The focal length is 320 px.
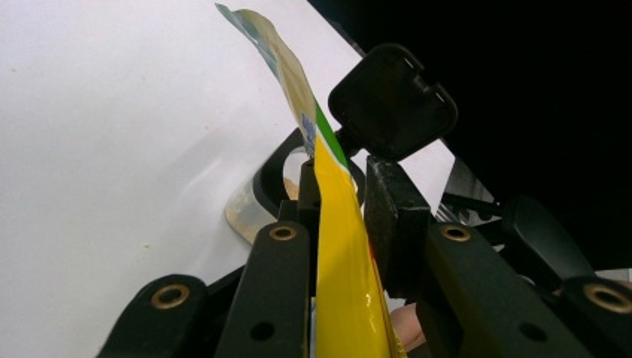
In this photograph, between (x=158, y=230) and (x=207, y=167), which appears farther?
(x=207, y=167)

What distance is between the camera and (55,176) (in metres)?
0.215

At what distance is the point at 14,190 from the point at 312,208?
0.710ft

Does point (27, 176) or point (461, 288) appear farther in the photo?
point (27, 176)

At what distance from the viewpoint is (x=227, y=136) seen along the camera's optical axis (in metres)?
0.293

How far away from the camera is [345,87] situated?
0.224 metres

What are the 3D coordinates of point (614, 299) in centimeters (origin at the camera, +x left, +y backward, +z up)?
(-5.8, -6.2, -2.3)

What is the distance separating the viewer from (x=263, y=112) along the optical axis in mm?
324

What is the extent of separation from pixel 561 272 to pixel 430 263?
15.58 inches

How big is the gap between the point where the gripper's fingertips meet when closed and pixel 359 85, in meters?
0.127

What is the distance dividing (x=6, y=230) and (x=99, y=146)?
0.074 m

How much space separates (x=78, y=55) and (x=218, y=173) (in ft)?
0.455

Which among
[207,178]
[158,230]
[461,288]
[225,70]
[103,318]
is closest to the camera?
[461,288]

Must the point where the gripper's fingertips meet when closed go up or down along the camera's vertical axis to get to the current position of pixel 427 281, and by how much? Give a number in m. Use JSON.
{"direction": "down", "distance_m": 0.023}

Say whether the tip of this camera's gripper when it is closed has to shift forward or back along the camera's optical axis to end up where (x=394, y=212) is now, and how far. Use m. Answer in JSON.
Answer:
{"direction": "back", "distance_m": 0.032}

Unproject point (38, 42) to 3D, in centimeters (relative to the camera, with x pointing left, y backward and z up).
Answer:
(20.6, -23.8, 10.1)

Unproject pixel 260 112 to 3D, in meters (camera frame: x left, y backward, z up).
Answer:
(0.056, -0.322, 0.066)

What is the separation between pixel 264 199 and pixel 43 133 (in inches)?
6.30

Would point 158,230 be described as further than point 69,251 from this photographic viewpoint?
Yes

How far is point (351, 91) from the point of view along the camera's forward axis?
224 millimetres

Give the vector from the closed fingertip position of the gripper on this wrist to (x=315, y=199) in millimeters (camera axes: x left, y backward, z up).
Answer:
(10, 14, -4)

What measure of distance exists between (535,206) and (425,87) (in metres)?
0.303

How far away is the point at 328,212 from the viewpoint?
90mm

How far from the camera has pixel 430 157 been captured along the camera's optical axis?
0.441 m

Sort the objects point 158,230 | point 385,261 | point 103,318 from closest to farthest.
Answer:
point 385,261 → point 103,318 → point 158,230

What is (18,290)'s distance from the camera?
18.6cm

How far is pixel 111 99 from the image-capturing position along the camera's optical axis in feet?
0.823
